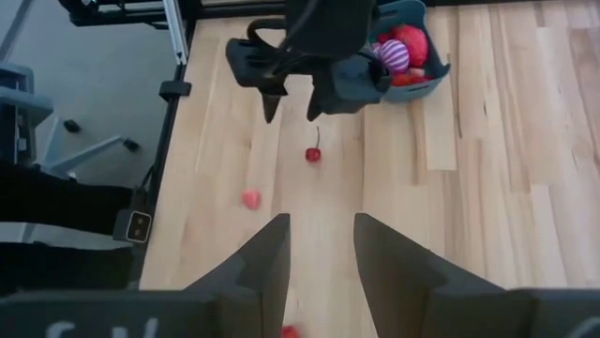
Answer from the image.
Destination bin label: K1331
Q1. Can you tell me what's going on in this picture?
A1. Dark robot grippers are over a work surface with a few small red items scattered on it and a bluish-grey container of colourful objects near the top.

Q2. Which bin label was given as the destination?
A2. The destination bin label is K1331.

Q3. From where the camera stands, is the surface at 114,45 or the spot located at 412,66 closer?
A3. The spot located at 412,66

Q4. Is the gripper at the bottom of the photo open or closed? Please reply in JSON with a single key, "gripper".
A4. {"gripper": "open"}

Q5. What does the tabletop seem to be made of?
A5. Light-coloured wood

